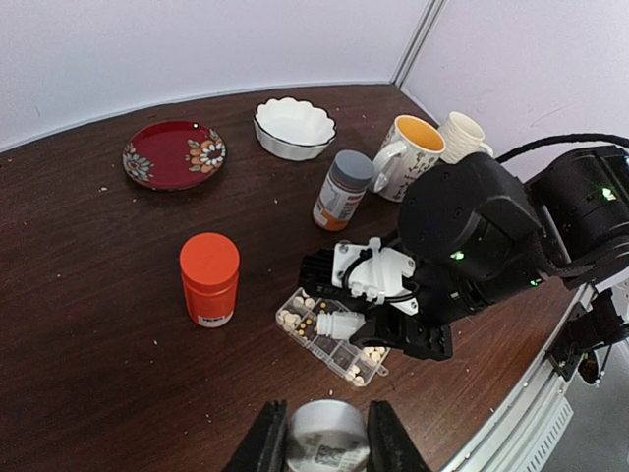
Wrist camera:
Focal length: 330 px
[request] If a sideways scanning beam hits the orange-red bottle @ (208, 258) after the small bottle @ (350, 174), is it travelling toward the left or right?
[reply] left
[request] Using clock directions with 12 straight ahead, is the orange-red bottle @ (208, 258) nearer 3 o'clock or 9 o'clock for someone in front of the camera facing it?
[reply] 3 o'clock
